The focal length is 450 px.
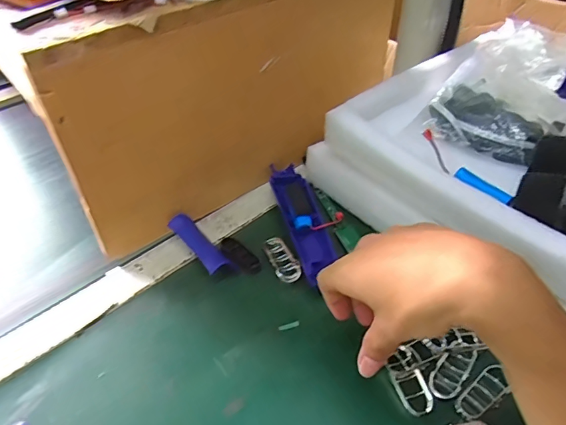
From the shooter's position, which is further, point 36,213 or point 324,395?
point 36,213

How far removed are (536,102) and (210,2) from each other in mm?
338

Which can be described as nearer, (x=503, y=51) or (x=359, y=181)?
(x=359, y=181)

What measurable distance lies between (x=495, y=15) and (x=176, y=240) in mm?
1014

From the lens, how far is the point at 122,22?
327 mm

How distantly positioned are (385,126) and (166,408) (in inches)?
11.82

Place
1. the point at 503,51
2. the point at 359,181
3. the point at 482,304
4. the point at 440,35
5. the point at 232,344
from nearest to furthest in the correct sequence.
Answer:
the point at 482,304 → the point at 232,344 → the point at 359,181 → the point at 503,51 → the point at 440,35

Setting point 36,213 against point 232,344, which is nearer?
point 232,344

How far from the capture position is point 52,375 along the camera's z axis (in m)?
0.351

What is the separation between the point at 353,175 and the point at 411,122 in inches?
2.98

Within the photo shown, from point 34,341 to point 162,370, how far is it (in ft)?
0.374

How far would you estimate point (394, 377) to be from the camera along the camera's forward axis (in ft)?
1.089

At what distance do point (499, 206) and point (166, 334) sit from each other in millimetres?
285

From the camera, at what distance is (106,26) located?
1.053 feet

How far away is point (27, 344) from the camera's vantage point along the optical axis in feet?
1.213

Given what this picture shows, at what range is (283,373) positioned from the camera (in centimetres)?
34.5

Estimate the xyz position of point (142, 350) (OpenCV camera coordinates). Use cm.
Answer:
(-11.4, 11.1, 36.5)

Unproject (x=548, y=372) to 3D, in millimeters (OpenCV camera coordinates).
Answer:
(135, 81, 229)

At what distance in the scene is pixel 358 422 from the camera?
0.317 meters

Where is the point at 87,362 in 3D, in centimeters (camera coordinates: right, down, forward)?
(-15.5, 11.8, 35.8)

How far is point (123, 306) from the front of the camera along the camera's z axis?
0.398m

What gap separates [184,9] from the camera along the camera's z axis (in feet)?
1.142

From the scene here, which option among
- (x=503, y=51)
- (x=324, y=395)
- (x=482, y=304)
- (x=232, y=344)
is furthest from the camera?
(x=503, y=51)
